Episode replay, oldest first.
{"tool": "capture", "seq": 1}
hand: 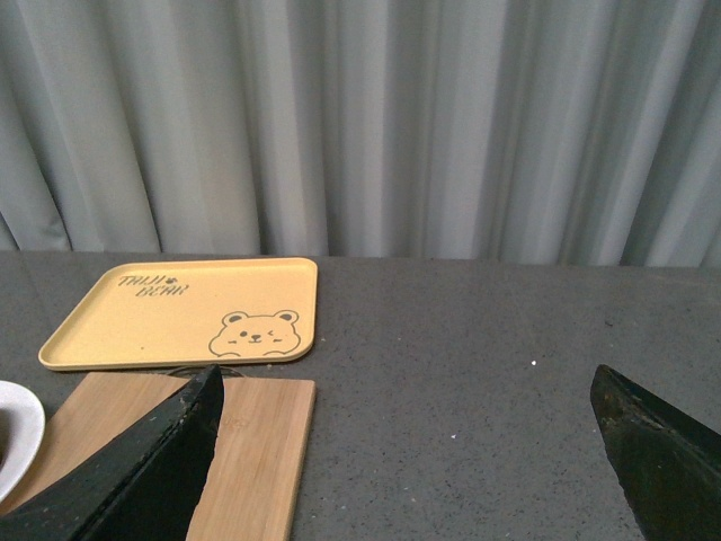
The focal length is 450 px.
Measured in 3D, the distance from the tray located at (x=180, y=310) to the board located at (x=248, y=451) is 11 in.
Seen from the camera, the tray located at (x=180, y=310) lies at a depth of 23 in.
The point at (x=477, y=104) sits 24 in from the camera.
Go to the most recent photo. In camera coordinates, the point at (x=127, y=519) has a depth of 3 in.
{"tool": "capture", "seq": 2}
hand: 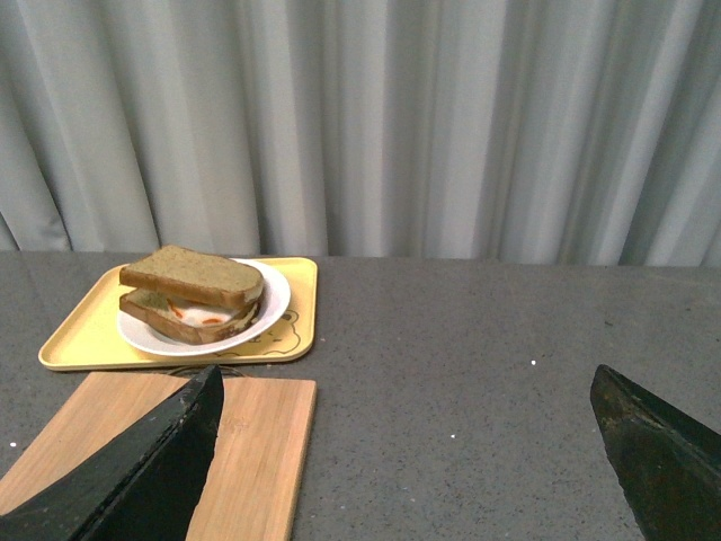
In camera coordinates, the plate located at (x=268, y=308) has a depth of 21 in.
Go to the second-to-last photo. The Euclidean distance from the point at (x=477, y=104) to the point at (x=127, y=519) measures 25 in.
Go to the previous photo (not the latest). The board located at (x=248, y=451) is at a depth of 14 in.
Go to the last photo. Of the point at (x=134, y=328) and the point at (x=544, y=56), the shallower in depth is the point at (x=134, y=328).
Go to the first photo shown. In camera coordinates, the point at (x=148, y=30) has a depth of 22 in.
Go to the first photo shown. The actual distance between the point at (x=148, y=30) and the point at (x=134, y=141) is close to 6 in.
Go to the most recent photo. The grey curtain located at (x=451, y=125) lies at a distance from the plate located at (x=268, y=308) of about 14 in.
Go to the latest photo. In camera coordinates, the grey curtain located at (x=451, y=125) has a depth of 25 in.
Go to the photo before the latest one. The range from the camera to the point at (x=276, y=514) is 13 in.
